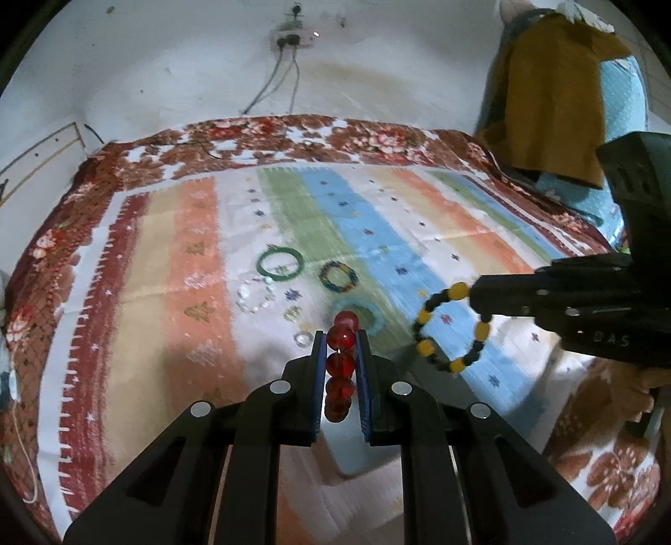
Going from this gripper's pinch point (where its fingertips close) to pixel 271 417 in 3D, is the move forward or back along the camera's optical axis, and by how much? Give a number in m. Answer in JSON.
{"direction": "back", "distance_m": 0.065}

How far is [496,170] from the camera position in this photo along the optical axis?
1.061 m

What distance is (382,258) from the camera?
45.2 cm

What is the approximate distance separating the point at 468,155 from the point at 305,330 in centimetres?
126.5

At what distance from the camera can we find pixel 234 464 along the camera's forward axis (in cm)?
4.6

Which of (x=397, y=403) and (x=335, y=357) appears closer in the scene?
(x=397, y=403)

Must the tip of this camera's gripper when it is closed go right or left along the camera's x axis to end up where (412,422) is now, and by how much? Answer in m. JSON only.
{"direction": "right", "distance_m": 0.021}

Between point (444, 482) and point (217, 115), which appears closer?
point (444, 482)

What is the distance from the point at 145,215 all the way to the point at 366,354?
1.923ft

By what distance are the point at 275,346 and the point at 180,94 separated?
1.082 meters

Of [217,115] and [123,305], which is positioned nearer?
[123,305]

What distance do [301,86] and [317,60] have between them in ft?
0.475

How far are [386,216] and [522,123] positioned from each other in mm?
1088

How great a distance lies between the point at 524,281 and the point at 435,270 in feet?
1.066

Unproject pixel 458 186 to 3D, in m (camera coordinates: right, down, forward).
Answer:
(0.439, -0.335, 0.845)

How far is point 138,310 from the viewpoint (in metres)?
0.283

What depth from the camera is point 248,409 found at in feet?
0.218

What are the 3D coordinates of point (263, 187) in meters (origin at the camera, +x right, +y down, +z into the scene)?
(-0.186, -0.221, 0.589)

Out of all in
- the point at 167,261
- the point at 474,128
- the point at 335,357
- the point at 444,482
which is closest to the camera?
the point at 444,482

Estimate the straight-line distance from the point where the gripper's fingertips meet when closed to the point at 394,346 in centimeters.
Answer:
20.8

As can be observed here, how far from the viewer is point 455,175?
94.6 cm

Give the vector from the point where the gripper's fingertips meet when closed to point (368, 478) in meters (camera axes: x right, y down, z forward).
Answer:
(0.028, 0.158, 0.059)

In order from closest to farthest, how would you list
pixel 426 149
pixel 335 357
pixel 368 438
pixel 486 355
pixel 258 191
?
pixel 368 438
pixel 335 357
pixel 486 355
pixel 258 191
pixel 426 149

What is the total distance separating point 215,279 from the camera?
35.3cm

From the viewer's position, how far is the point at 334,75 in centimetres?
87.8

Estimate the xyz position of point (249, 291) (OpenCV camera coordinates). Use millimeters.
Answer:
(-127, 21, 347)

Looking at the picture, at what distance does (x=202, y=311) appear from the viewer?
30.6 cm
